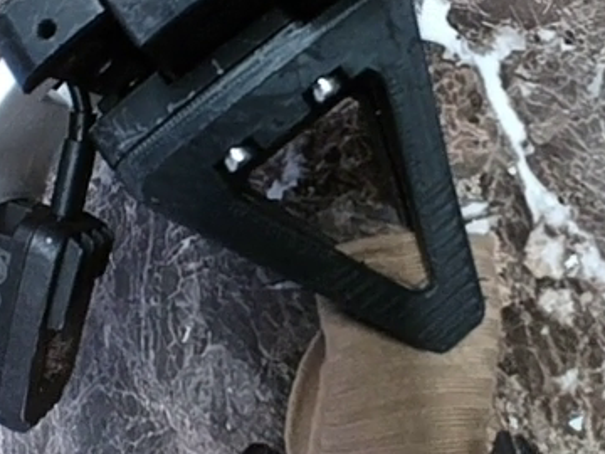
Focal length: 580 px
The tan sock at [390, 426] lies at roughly 121 mm from the camera.
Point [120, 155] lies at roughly 103 mm from the camera.
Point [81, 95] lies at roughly 120 mm from the camera.
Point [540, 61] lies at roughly 154 mm from the camera.
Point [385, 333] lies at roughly 127 mm from the camera.
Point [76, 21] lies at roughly 78 mm from the camera.
